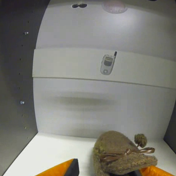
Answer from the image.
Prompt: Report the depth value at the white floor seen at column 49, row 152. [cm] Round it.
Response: About 22cm.

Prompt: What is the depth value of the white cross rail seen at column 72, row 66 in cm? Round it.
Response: 27cm or so.

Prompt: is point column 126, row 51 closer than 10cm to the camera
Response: No.

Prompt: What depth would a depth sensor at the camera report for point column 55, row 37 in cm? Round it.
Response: About 26cm.

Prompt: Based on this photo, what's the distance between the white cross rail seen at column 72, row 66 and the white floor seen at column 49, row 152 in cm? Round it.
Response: About 21cm, straight-line.

